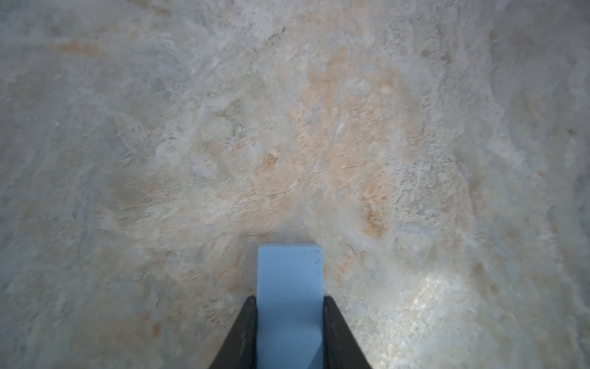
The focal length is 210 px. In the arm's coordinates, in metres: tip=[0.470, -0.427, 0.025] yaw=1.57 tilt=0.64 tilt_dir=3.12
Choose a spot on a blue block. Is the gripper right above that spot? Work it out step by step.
Blue block: at (289, 271)
Spot straight below the gripper: (291, 304)
Gap right in the image ≈ 0.000 m
Gap up in the image ≈ 0.015 m
Image right, in the arm's axes = (cos(yaw), sin(yaw)) = (cos(1.57), sin(1.57)) = (0.001, 1.000)
Image up, in the arm's axes = (-sin(yaw), cos(yaw)) = (-1.000, 0.001)
Move = gap right * image right + gap up * image up = 0.000 * (0.001, 1.000) + 0.015 * (-1.000, 0.001) = (-0.015, 0.000) m
Target = tip + move = (0.470, -0.427) + (-0.015, 0.000) = (0.455, -0.427) m
Length of the move = sqrt((-0.015)^2 + 0.000^2) = 0.015 m
Lined up (within 0.02 m)? 0.015 < 0.02, so yes
